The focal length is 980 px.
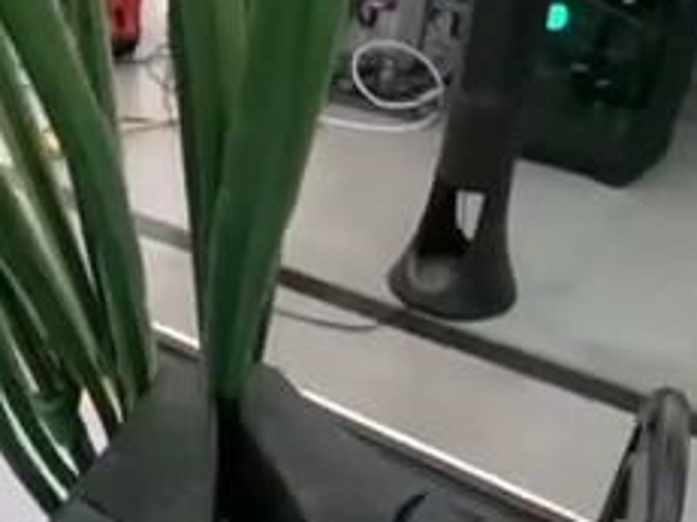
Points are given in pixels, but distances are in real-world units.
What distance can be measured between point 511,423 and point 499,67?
710mm

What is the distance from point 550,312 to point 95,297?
228.4 centimetres

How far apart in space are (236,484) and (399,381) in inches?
77.32

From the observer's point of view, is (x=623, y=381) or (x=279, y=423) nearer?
(x=279, y=423)

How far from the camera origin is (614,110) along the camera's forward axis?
2996 millimetres

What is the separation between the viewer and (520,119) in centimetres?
218.2

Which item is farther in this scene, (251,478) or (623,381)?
(623,381)

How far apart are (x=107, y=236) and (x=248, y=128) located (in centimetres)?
2.4

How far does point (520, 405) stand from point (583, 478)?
204 mm

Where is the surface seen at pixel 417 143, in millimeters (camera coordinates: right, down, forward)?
(191, -360, 3111)

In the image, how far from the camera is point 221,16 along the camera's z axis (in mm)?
106

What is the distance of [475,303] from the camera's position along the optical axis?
7.475ft

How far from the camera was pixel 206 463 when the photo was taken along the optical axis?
0.259 feet

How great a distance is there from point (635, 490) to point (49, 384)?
285 millimetres

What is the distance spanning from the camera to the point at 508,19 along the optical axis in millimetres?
2027

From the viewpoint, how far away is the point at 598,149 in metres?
2.983

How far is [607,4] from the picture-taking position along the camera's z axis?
290.3 centimetres

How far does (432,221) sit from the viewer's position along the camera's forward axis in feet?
7.648

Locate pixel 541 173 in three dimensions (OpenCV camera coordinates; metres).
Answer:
(0.526, -0.253, 3.001)

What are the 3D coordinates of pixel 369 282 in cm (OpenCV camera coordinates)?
(3.5, 4.9, 235.8)
